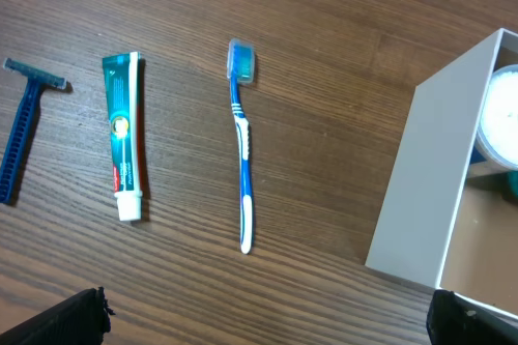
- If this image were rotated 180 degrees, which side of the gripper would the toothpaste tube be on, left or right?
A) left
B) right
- B) right
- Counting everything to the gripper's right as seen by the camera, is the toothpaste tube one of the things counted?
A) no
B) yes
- A) no
